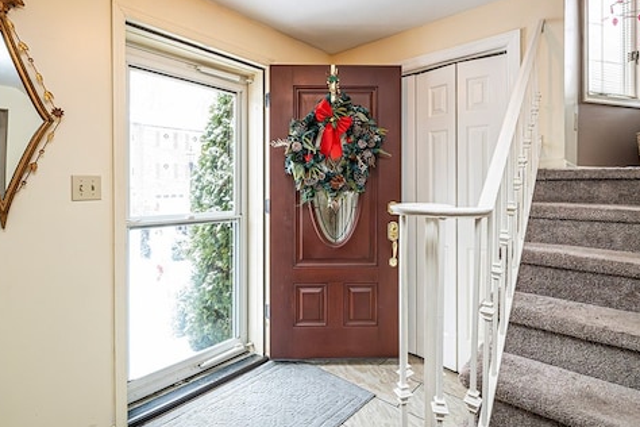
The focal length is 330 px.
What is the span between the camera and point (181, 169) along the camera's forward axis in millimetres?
2265

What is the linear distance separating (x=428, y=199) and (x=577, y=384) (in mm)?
1465

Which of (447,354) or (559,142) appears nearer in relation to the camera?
(559,142)

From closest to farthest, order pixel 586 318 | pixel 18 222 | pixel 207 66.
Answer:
1. pixel 586 318
2. pixel 18 222
3. pixel 207 66

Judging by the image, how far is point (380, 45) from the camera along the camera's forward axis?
2515 mm

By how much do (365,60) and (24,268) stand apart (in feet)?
8.12

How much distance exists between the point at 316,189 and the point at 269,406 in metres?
1.32

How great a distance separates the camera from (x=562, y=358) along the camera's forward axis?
1.17 m

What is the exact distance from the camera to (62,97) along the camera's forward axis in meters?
1.49

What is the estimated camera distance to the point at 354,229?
95.5 inches

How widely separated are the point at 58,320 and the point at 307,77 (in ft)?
6.40

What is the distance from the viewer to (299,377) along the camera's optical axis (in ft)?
7.49

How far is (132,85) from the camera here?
1971 millimetres

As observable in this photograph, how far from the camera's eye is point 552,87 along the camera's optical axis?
74.0 inches

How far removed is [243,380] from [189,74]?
204 centimetres

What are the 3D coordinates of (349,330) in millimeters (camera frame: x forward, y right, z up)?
(2459, 210, -816)

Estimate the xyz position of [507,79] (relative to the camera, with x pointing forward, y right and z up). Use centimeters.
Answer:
(198, 116, 84)

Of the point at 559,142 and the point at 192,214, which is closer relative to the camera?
the point at 559,142

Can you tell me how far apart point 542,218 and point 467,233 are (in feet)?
2.02

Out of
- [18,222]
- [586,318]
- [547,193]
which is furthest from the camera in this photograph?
[547,193]

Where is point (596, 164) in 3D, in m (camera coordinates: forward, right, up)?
(2.32, 1.97, 0.36)

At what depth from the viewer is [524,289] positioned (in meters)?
1.42

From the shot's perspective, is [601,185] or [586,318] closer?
[586,318]
